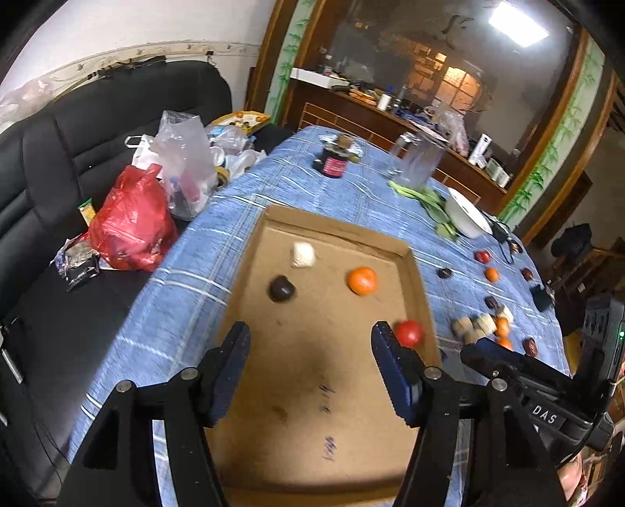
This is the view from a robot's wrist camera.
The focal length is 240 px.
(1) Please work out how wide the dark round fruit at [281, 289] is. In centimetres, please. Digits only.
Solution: 2.4
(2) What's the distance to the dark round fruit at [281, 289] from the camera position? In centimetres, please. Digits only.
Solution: 22.7
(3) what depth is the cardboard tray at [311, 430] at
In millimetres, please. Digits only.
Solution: 165
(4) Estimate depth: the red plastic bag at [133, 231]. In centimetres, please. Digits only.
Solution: 45.5
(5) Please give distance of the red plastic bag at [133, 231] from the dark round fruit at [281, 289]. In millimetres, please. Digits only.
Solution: 467
